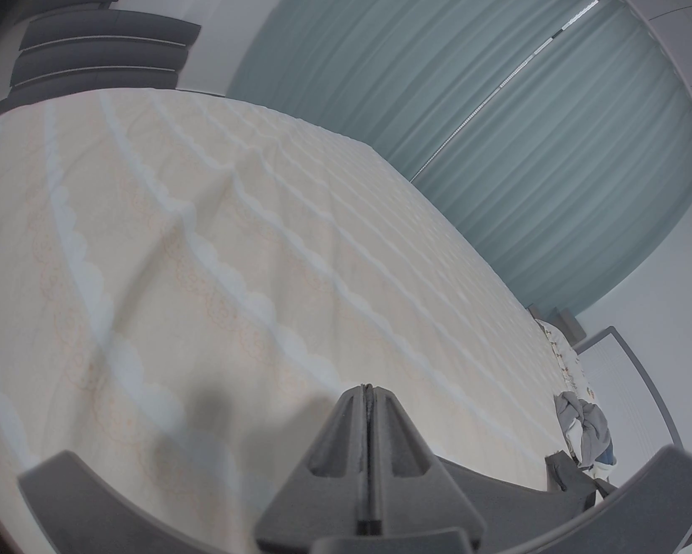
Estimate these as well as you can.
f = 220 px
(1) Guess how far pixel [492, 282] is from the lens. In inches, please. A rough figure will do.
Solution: 29 in.
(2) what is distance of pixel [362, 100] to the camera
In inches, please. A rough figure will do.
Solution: 47 in.
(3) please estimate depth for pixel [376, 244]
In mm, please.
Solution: 291 mm.
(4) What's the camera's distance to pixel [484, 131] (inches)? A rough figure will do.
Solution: 39 in.
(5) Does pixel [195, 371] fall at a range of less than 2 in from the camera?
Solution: Nope.
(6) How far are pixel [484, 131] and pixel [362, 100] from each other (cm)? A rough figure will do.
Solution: 80 cm.
